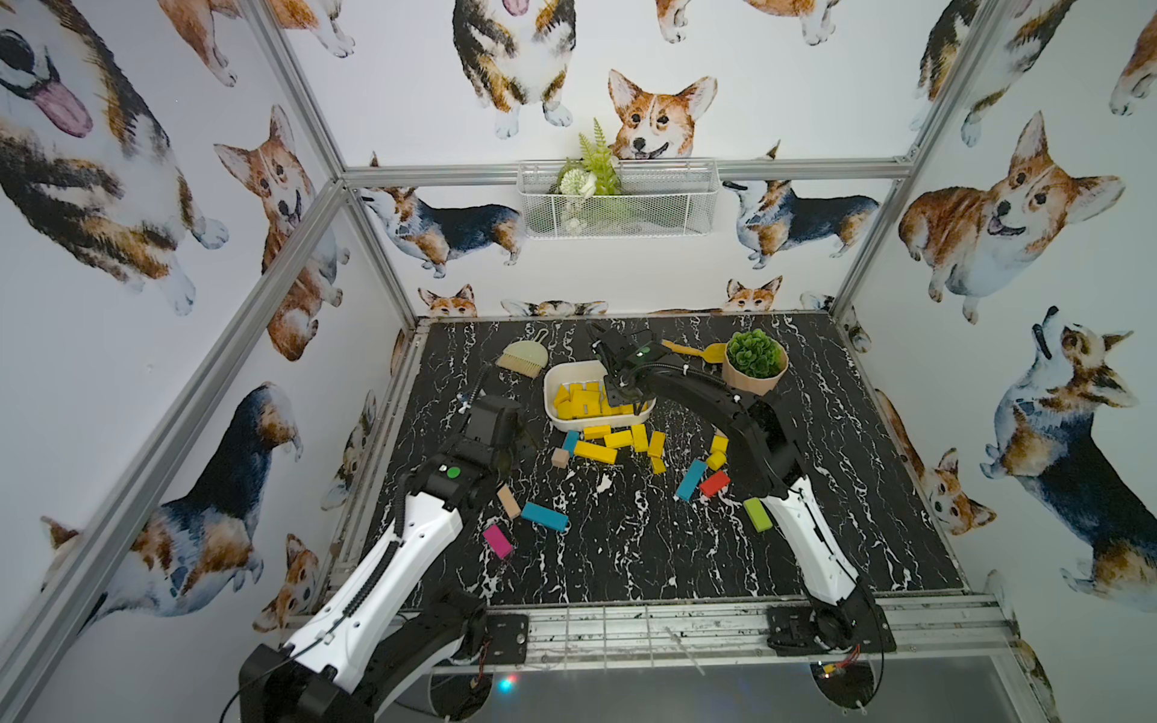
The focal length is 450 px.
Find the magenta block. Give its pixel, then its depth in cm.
(493, 535), 86.1 cm
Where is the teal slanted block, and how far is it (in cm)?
(690, 479), 92.9 cm
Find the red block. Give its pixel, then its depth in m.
(713, 485), 0.927 m
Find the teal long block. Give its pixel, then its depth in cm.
(548, 517), 88.0 cm
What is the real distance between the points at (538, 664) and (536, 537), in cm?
20.4
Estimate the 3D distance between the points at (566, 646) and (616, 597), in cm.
11.1
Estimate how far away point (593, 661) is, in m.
0.745
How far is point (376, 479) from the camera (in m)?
0.963
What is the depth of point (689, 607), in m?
0.793
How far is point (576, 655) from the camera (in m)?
0.743
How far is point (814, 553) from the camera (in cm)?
64.5
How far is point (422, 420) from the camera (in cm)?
103.8
